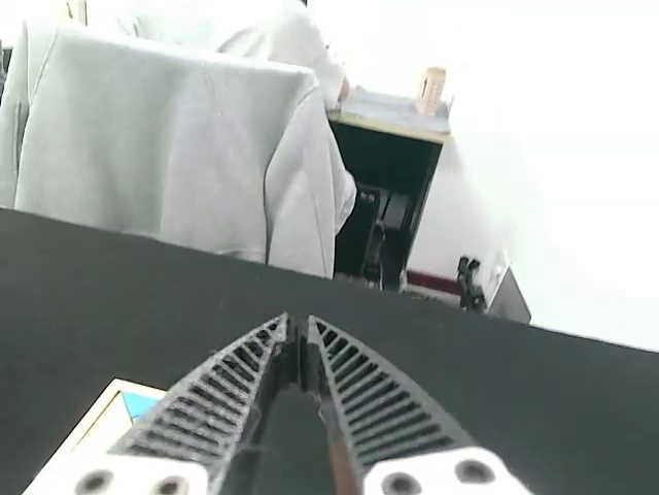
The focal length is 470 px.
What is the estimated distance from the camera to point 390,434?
0.09 metres

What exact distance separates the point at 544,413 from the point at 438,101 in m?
1.60

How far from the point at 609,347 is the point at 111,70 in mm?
766

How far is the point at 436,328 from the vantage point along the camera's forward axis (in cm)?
54.2

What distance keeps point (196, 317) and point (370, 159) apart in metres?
1.34

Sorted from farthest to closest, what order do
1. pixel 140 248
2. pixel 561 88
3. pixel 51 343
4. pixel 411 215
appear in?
pixel 411 215, pixel 561 88, pixel 140 248, pixel 51 343

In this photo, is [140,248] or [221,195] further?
[221,195]

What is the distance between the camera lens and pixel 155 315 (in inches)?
19.33

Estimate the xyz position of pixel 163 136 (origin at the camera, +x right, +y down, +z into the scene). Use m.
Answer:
(-0.245, -0.158, 0.717)

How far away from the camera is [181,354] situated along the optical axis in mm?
448

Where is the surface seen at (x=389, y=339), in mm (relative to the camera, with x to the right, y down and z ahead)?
(72, 108, 511)

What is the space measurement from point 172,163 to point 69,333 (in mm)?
337

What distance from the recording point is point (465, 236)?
5.721 feet

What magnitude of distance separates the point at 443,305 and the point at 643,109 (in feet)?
1.93

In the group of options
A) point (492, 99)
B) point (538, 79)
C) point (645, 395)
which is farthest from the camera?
point (492, 99)

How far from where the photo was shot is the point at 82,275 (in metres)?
0.53

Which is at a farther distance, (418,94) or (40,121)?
(418,94)

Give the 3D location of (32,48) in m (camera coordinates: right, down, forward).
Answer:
(-0.439, -0.289, 0.706)

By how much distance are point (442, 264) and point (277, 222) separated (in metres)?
1.27

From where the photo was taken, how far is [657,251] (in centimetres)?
73.1

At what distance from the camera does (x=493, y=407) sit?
0.45m

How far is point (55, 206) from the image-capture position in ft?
2.46

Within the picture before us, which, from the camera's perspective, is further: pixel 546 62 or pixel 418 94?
pixel 418 94
